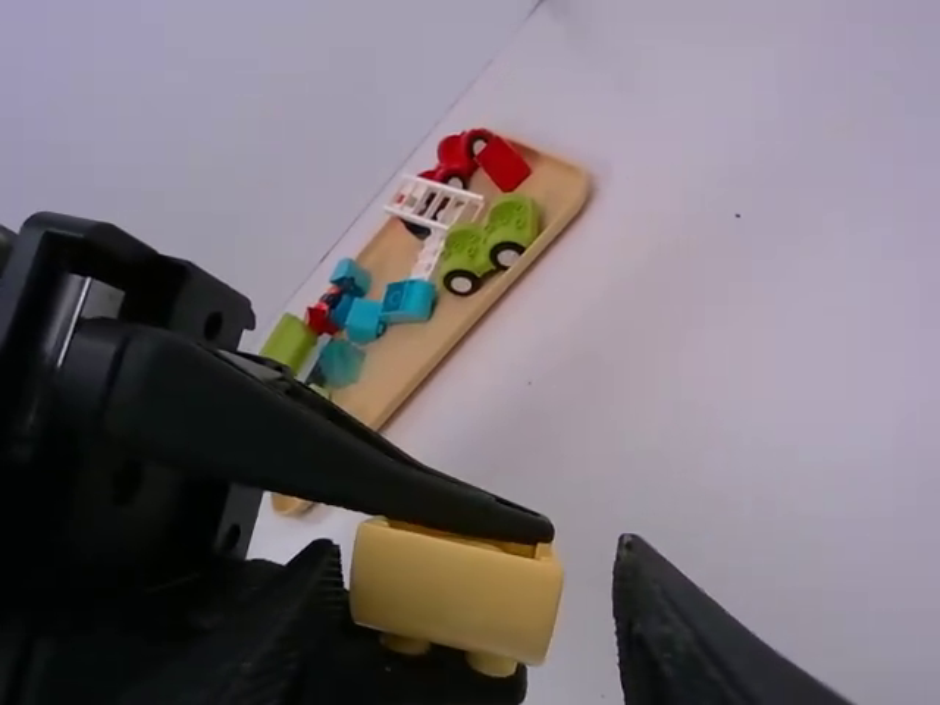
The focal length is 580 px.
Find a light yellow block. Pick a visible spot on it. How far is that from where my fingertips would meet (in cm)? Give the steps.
Where the fingertips would meet: at (475, 570), depth ≈ 9.5 cm
Light yellow block: at (485, 601), depth ≈ 9.3 cm
Forward = object depth - fingertip depth = 9.3 - 9.5 = -0.2 cm
Right of the fingertips ≈ 0.2 cm
Down from the fingertips ≈ 0.5 cm
Total distance = √(forward² + right² + down²) = √((-0.2)² + 0.2² + 0.5²) = 0.6 cm
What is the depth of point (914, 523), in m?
0.201
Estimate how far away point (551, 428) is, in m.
0.341
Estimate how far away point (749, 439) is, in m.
0.256
